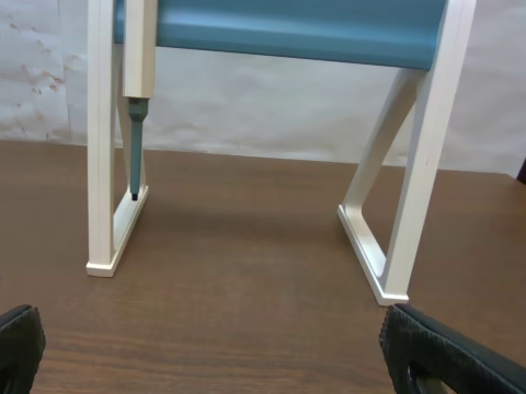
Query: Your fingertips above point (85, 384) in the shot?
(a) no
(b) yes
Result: b
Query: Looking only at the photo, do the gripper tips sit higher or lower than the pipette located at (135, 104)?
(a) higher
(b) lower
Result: b
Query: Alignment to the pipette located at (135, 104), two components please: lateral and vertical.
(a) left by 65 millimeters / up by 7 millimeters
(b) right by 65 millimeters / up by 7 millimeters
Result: a
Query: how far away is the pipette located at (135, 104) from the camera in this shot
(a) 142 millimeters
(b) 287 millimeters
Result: b
